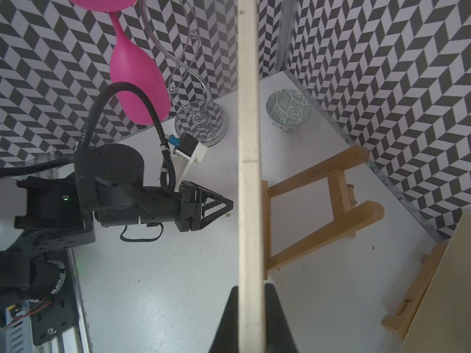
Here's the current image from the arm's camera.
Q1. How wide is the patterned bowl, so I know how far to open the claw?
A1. 12.2 cm.

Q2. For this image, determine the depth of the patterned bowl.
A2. 58.2 cm.

